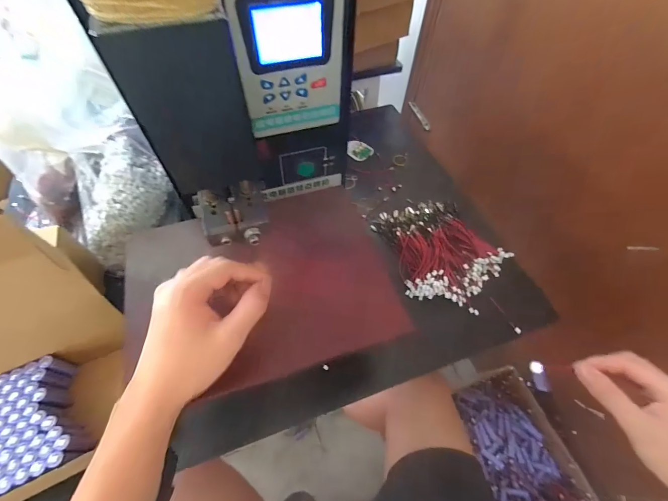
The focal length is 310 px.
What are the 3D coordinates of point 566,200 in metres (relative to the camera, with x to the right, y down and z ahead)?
(0.538, -0.115, 0.717)

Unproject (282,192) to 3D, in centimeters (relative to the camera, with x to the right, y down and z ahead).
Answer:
(-7.7, -8.6, 46.2)

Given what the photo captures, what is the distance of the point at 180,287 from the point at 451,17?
978 millimetres

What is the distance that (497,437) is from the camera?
29.24 inches

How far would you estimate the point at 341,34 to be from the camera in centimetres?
31.1

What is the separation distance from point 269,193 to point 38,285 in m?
0.283

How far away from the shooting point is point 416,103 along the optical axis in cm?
105.3

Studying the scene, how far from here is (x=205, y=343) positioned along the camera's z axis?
0.240 meters

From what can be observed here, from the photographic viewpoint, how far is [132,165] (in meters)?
0.374

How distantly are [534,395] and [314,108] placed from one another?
87.4 centimetres

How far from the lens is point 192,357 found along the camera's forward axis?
0.236m

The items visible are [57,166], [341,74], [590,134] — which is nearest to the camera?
[341,74]

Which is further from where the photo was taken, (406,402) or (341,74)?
(406,402)

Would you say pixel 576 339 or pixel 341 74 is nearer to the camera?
pixel 341 74

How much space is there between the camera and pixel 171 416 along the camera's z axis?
0.772 feet

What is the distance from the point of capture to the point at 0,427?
32.4 cm

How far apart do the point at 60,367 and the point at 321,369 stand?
31.8 centimetres

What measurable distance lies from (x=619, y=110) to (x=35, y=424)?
0.988 meters

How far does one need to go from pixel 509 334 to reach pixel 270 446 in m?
0.819

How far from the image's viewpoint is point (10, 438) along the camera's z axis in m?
0.320

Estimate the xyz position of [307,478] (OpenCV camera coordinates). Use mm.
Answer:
(-69, 591, 805)

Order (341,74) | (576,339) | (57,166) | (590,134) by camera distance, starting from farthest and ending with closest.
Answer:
1. (576,339)
2. (590,134)
3. (57,166)
4. (341,74)

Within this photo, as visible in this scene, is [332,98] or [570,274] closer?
[332,98]
